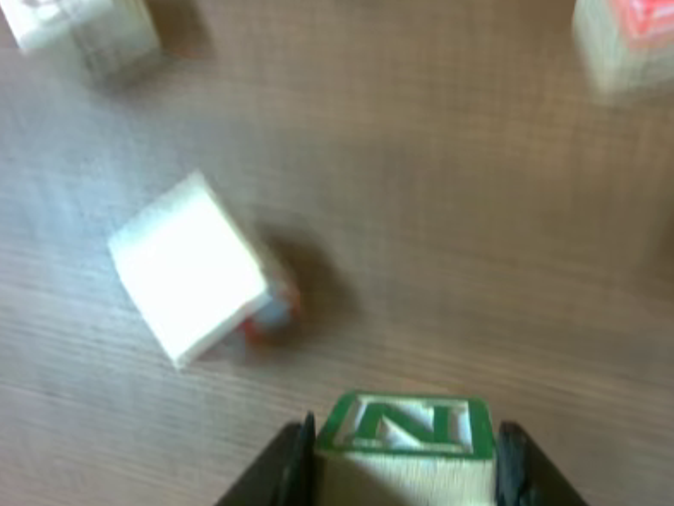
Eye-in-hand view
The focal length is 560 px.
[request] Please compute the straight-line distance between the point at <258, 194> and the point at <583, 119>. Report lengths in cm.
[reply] 9.5 centimetres
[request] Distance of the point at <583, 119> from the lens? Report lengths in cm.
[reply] 14.8 centimetres
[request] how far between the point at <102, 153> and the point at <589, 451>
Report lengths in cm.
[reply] 16.3 centimetres
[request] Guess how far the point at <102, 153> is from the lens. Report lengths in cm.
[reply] 17.8 centimetres
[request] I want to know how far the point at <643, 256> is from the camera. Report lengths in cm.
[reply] 13.9 centimetres
